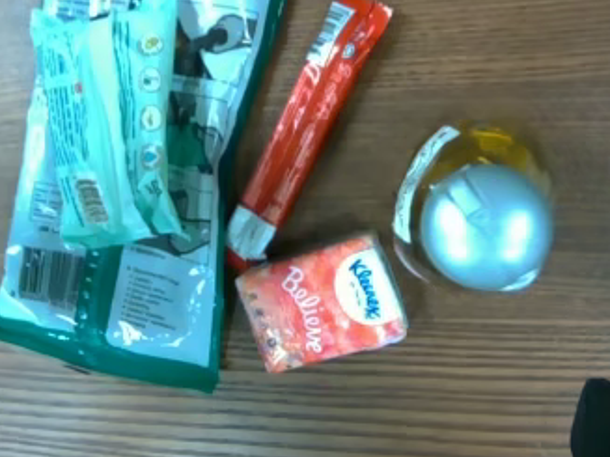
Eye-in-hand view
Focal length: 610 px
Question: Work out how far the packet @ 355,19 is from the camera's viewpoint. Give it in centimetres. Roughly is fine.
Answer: It's 30 cm away.

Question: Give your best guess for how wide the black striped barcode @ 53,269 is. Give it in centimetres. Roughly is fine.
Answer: Close to 3 cm.

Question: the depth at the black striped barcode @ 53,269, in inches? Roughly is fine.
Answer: Roughly 13 in.

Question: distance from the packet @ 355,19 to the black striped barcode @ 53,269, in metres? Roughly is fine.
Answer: About 0.21 m, straight-line.

